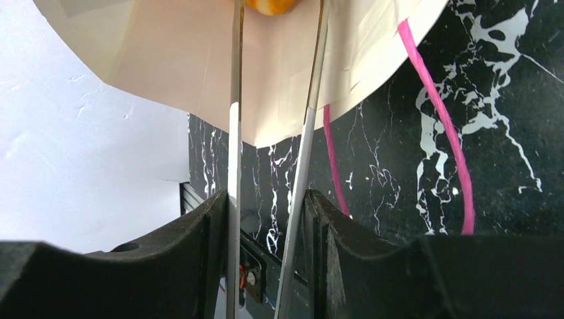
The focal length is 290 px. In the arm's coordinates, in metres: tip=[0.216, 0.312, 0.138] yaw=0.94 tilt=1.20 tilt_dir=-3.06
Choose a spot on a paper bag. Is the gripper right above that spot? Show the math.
Paper bag: at (151, 44)
Where the gripper would land: (409, 177)
Offset right in the image ≈ -0.073 m
Offset up in the image ≈ 0.088 m
Image right, in the arm's axes = (cos(yaw), sin(yaw)) = (cos(0.94), sin(0.94)) = (0.590, 0.808)
Image up, in the arm's axes = (-sin(yaw), cos(yaw)) = (-0.808, 0.590)
Move = offset right × image right + offset up × image up = -0.073 × (0.590, 0.808) + 0.088 × (-0.808, 0.590) = (-0.114, -0.007) m
Goal = tip + move = (0.216, 0.312) + (-0.114, -0.007) = (0.102, 0.305) m
Distance to move = √((-0.114)² + (-0.007)²) = 0.114 m
Lined up (within 0.02 m)? 0.114 ≥ 0.02, so no
